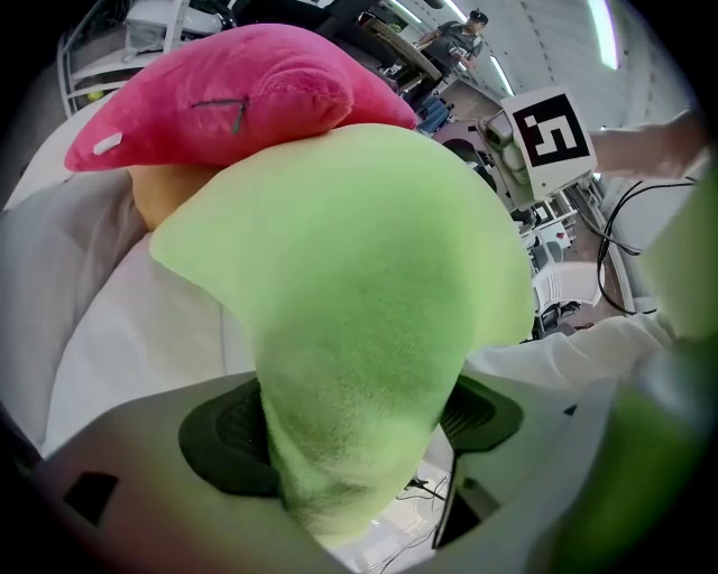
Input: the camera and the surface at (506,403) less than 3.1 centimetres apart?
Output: No.
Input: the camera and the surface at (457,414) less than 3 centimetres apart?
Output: No.
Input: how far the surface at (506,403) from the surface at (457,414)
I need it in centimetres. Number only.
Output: 3.5
